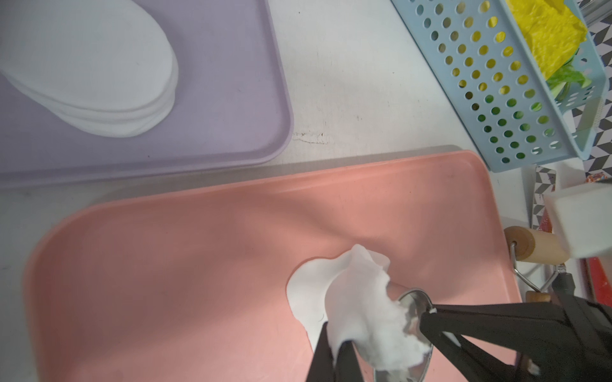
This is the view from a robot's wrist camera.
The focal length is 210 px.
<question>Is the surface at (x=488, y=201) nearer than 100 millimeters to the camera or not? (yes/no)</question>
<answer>No</answer>
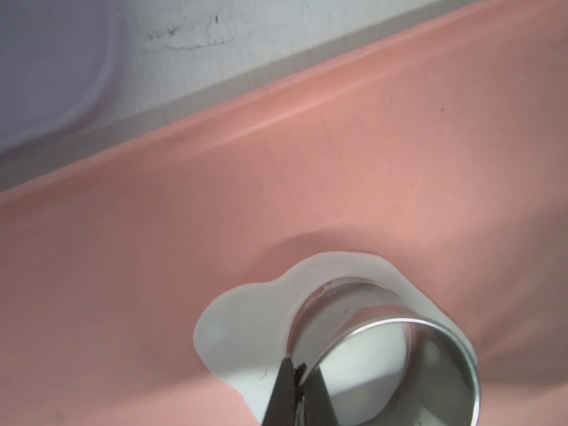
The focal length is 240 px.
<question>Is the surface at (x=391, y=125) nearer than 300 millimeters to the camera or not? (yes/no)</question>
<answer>Yes</answer>
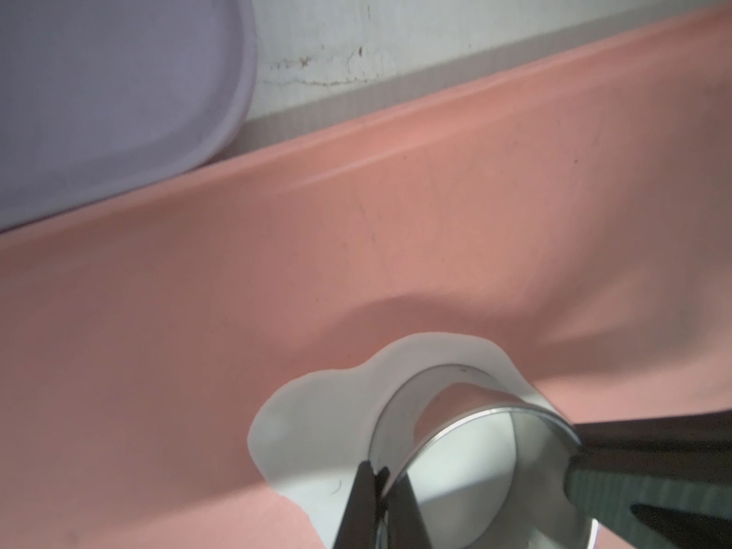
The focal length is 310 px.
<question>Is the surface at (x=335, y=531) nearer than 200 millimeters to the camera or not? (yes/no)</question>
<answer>Yes</answer>
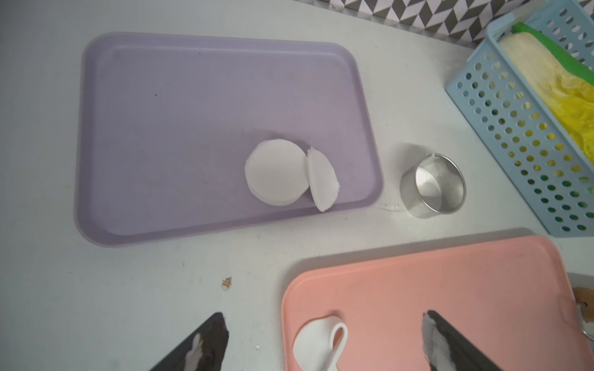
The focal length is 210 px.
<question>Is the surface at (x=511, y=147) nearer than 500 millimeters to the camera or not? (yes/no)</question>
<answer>Yes</answer>
